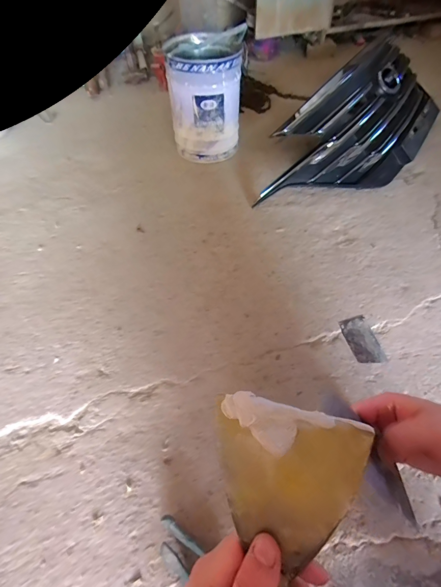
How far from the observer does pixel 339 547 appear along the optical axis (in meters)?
0.555

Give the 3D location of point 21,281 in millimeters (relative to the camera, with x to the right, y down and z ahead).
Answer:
(-589, -37, 892)

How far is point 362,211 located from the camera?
3.463ft

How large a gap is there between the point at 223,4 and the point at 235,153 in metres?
1.103

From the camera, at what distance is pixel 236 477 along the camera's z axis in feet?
0.642

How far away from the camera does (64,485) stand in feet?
1.977

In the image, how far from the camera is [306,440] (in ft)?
0.604

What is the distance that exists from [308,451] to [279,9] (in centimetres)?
215.9

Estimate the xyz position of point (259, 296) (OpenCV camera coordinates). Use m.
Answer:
(0.108, 0.008, 0.836)

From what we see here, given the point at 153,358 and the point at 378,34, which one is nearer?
the point at 153,358

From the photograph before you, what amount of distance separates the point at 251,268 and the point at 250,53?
4.963ft

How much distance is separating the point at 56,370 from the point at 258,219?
2.402 ft

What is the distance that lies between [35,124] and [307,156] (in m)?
1.307

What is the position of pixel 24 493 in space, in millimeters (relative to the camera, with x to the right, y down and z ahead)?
(-390, 398, 601)

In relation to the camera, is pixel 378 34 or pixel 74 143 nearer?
pixel 74 143

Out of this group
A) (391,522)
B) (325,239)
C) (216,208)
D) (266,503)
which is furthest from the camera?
(216,208)

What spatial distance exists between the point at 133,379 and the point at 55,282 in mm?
408

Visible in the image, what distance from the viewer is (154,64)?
1.579 meters

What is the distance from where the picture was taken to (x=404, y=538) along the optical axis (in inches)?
21.85

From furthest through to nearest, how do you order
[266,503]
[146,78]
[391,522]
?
1. [146,78]
2. [391,522]
3. [266,503]

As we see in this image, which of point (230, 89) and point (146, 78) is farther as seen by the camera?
point (146, 78)

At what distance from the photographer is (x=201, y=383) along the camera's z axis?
713 mm

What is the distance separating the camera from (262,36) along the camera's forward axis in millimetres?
1660
